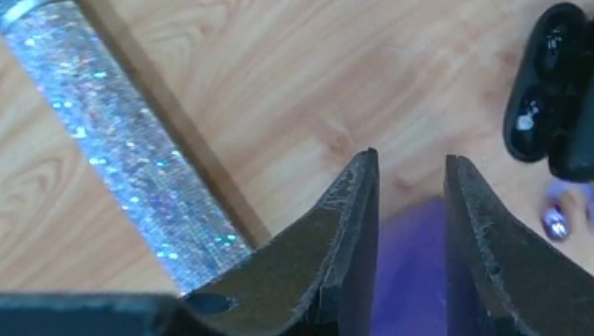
Input: distance from camera to the spot at (x=46, y=270), in m? Number only.
Output: 0.458
Input: Is distance camera to the spot at (x=576, y=64) smaller than 0.2 meters? Yes or no?
Output: no
Input: Depth estimate for the spot at (x=65, y=263), please. In m, please. Number only.
Output: 0.448
Input: Is the spot at (x=268, y=132) more than 0.8 meters from where the picture was taken? Yes or no?
Output: no
